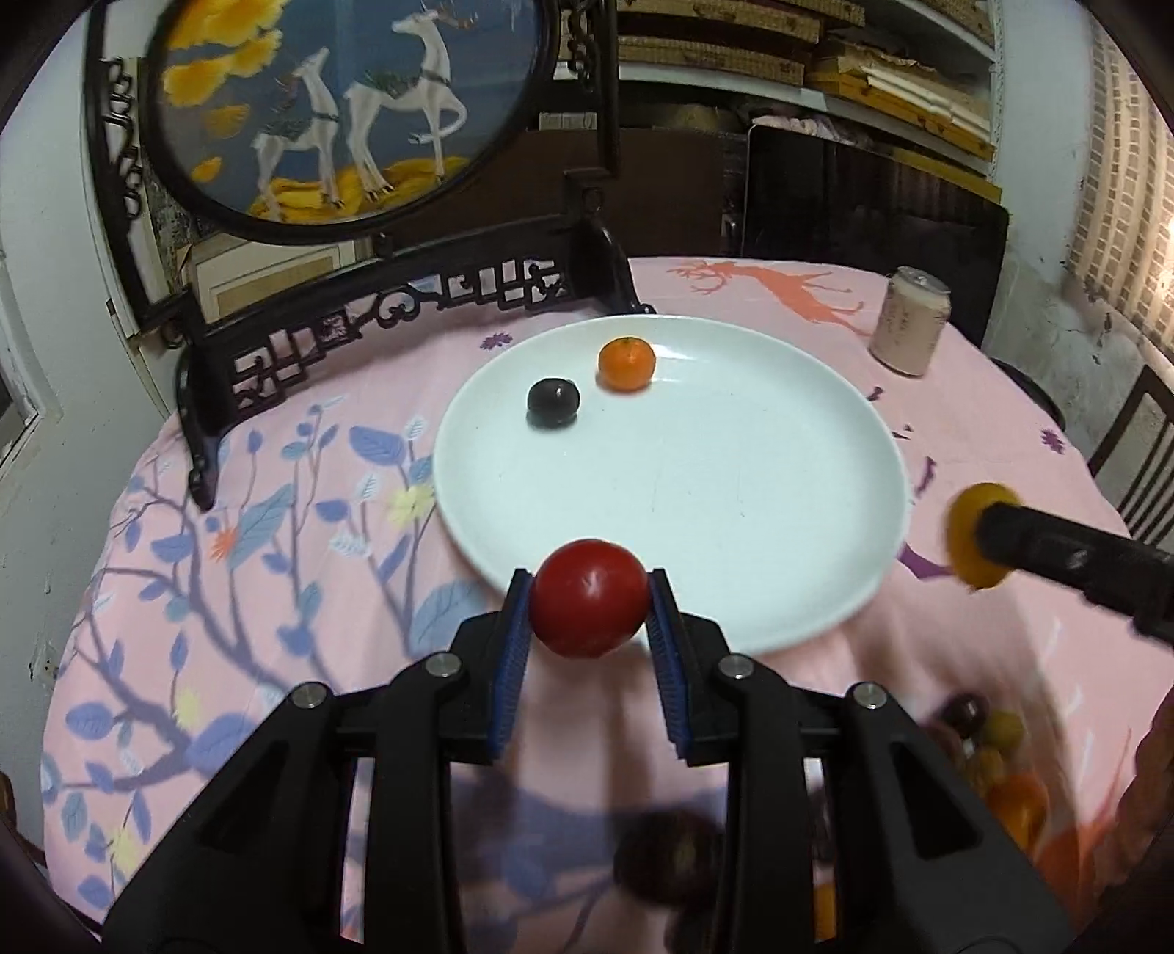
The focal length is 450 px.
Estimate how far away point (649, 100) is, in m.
0.82
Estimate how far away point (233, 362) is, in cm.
25.8
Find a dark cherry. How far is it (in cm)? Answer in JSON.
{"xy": [552, 402], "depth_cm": 25.7}
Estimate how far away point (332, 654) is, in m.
0.17
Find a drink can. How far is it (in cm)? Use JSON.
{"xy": [908, 320], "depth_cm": 30.3}
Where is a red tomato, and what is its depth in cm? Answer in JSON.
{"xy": [589, 596], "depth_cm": 10.3}
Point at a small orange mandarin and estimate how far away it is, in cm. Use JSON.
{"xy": [626, 364], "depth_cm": 28.3}
